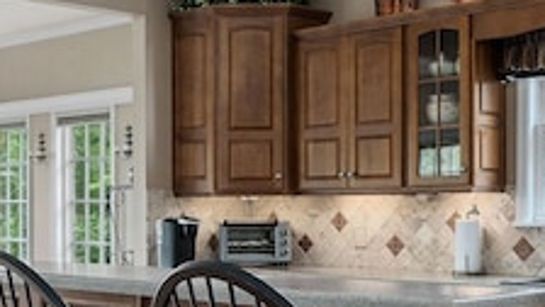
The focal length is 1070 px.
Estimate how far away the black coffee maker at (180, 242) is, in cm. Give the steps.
Edge pixels: (175, 217), (175, 268)
True size ≈ 28.9 cm
Apparent size = 268 - 217 = 51 px
Distance from the camera = focal length * true size / apparent size = 1070 * 28.9 / 51 = 606.3 cm
